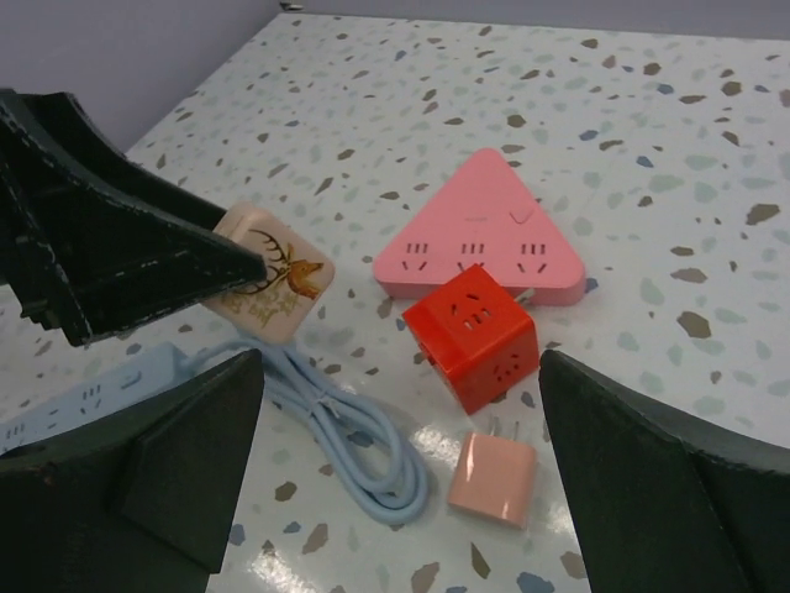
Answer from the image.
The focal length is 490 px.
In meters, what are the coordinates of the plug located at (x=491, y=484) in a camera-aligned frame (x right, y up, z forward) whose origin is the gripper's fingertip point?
(0.048, -0.080, 0.112)

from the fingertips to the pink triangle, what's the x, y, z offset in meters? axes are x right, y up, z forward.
(0.058, 0.078, 0.199)

